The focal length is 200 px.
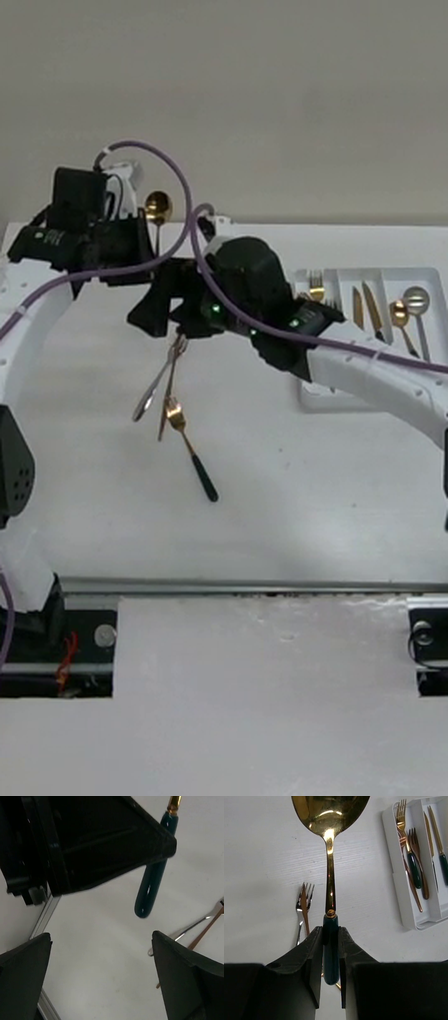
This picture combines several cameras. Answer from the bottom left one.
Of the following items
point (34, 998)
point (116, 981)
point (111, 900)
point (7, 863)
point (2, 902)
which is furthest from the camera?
point (2, 902)

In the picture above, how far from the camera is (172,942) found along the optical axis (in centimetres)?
11.5

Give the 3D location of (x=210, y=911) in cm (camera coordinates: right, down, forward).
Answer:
(15.0, 0.5, 30.4)

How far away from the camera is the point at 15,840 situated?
0.267 ft

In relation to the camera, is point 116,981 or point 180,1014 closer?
point 180,1014

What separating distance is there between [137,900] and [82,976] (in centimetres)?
32.1

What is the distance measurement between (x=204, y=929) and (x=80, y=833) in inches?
10.36

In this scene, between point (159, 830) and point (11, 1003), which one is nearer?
point (11, 1003)

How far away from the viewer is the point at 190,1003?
0.259ft

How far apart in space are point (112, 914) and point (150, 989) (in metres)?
0.16

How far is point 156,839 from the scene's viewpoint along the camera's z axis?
125 mm

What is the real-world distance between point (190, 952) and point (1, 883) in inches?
22.16

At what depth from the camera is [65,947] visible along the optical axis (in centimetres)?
48.5

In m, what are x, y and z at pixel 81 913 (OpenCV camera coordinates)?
(-0.073, 0.013, 0.474)

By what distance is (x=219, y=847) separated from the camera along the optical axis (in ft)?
1.03

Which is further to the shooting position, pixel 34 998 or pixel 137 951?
pixel 137 951

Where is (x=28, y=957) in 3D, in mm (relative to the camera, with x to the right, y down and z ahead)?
(-45, 27, 105)

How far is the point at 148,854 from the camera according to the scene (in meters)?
0.13

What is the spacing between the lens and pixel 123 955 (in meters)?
0.38

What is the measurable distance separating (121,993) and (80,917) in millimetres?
196

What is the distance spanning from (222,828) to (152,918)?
7.25 inches

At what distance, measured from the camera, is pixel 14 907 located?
1.951 feet

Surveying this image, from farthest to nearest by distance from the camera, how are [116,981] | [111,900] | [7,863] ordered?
[111,900]
[116,981]
[7,863]
